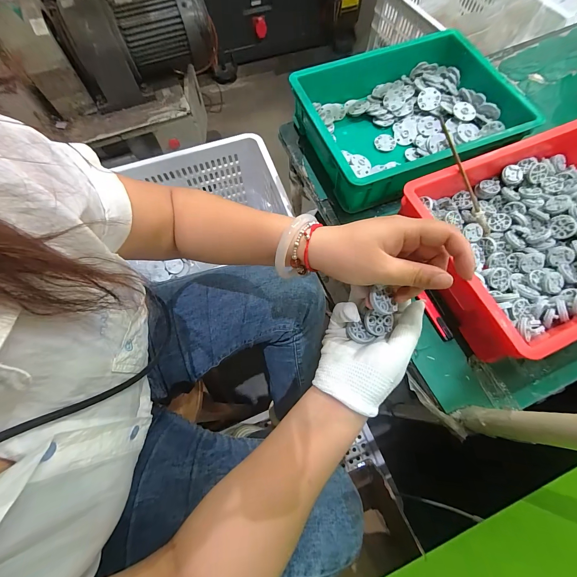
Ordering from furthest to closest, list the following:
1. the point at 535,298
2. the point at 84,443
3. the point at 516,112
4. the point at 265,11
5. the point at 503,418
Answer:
1. the point at 265,11
2. the point at 516,112
3. the point at 535,298
4. the point at 503,418
5. the point at 84,443

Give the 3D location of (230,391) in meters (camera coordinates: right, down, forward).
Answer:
(-0.234, 0.416, 1.136)

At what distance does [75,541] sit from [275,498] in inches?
5.62

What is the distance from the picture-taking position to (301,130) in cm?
54.1

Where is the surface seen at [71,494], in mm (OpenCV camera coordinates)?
(-149, 141, 193)

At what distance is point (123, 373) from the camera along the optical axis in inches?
9.83

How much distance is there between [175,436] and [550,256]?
60.5 cm

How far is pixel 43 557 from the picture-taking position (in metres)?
0.173

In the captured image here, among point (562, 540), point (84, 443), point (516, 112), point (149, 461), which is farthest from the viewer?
point (516, 112)

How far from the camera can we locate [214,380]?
3.882 ft

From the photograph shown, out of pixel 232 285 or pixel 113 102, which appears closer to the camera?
pixel 232 285

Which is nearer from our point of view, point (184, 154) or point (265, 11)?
point (184, 154)

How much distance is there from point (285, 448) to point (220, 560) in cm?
9.2

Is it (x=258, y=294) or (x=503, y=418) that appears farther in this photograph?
(x=258, y=294)

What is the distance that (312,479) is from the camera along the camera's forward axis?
0.819 feet

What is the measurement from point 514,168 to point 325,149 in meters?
0.303

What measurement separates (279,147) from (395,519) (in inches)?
72.65

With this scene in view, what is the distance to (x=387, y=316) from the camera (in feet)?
0.937

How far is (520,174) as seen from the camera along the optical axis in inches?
17.64

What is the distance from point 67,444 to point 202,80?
7.085ft

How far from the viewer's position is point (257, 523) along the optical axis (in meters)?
0.231

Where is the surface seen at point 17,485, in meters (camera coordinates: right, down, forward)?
(-0.149, 0.108, 0.155)

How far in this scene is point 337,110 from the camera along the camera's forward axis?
55.6 centimetres
